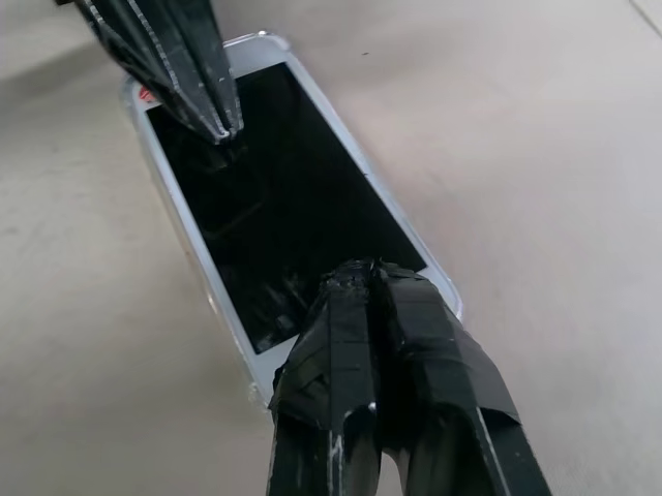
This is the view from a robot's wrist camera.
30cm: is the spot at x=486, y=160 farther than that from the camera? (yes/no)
no
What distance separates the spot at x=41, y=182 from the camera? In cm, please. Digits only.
11.9
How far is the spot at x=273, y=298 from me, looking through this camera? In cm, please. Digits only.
10.5
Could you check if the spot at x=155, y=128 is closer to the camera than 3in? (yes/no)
no
